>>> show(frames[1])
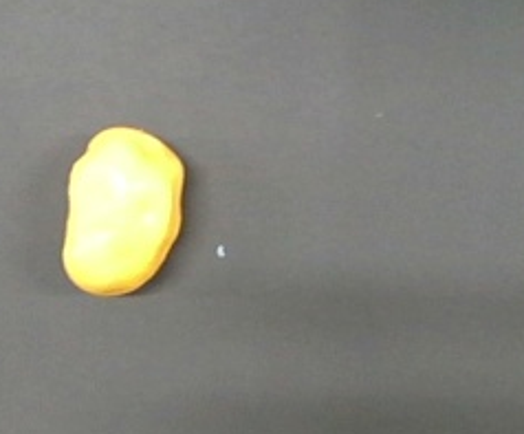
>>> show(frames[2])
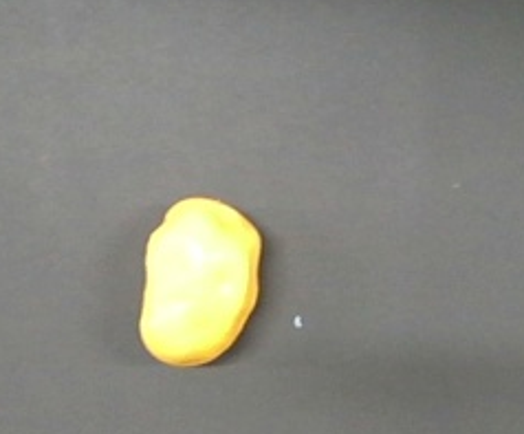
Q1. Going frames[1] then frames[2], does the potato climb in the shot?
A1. no

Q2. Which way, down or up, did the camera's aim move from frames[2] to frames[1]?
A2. down

